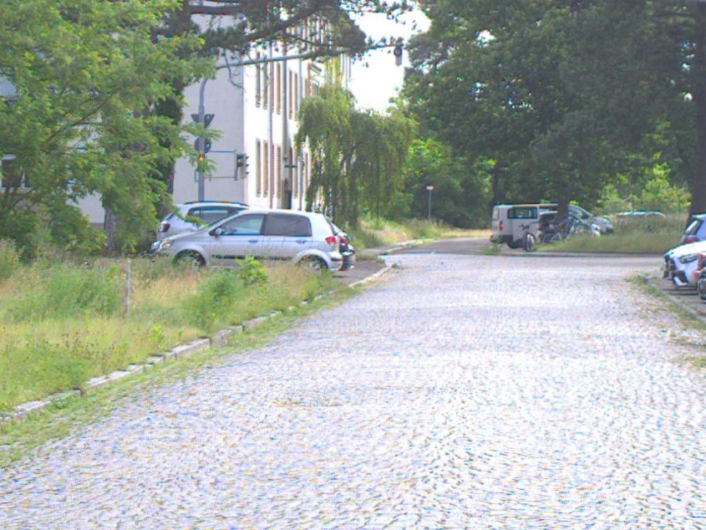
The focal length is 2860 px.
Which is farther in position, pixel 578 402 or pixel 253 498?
pixel 578 402

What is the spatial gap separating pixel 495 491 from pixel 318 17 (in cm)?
6140

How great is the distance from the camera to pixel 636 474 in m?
15.9

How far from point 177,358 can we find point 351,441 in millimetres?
10277

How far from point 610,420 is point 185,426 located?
9.78ft

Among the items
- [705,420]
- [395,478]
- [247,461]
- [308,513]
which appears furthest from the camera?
[705,420]

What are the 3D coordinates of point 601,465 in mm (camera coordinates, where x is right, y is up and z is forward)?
(1422, -1134, 16443)

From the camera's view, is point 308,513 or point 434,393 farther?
point 434,393

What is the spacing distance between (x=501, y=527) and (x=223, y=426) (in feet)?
23.9

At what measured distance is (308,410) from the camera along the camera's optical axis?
21.0 meters

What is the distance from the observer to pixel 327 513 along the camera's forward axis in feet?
46.2

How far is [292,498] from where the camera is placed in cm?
1486

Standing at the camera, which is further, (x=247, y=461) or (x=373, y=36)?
(x=373, y=36)

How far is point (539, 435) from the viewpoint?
18.4 metres

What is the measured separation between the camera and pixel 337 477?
15885 mm

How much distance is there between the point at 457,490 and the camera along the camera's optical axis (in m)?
14.8

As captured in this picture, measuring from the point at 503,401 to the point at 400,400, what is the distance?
1.14m

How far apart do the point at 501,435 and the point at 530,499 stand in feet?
13.5

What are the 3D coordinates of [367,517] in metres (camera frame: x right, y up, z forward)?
(0.07, -1.18, 13.52)

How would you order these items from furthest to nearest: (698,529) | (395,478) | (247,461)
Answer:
(247,461)
(395,478)
(698,529)

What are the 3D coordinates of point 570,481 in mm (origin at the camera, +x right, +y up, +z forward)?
(1161, -1152, 15395)

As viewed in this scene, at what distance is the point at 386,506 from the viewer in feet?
47.1

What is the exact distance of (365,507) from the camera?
13917mm
